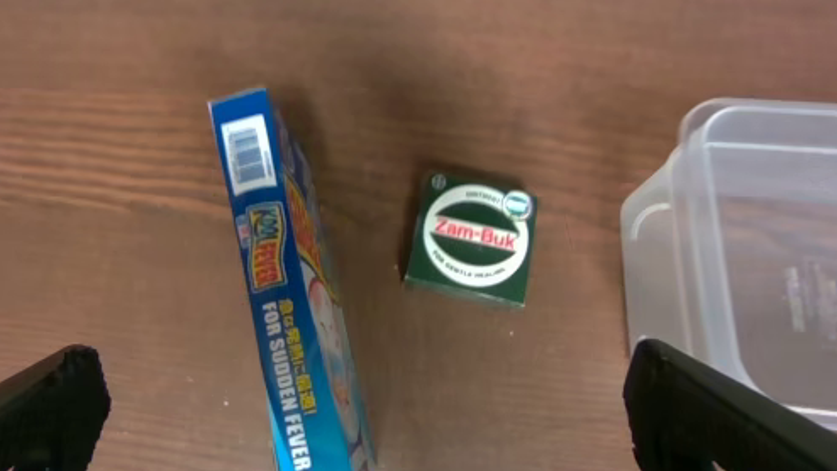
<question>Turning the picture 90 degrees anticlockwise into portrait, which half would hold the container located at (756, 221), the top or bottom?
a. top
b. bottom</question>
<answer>a</answer>
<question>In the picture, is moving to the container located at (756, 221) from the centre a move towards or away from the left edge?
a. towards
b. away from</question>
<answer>b</answer>
